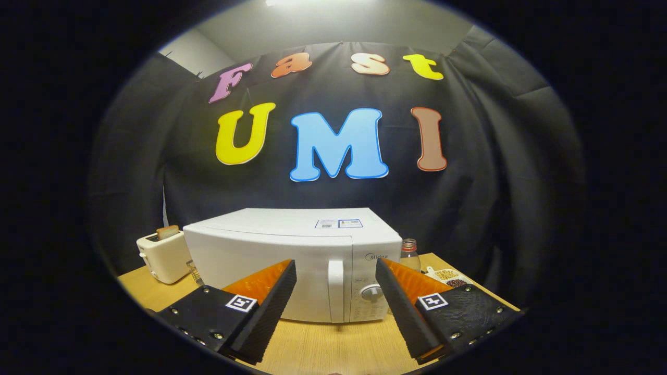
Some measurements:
Distance of the point at (480, 187) from the lens?
[A] 293 mm
[B] 510 mm
[C] 97 mm
[D] 169 mm
B
How far away from the viewer does the point at (271, 103) sit?
[A] 597 mm
[B] 310 mm
A
The point at (326, 177) — depth?
[A] 938 mm
[B] 584 mm
B
In this picture, how far from the camera is the point at (428, 227)?
[A] 2910 mm
[B] 971 mm
[C] 1681 mm
[D] 561 mm
D
closer one? the point at (312, 140) / the point at (262, 249)
[A] the point at (312, 140)
[B] the point at (262, 249)
B
What's the range from the camera to the point at (403, 194)?
[A] 1512 mm
[B] 564 mm
[C] 2476 mm
[D] 924 mm
B
What's the distance between the point at (312, 140) and the point at (262, 249)?
[A] 487 mm
[B] 781 mm
A
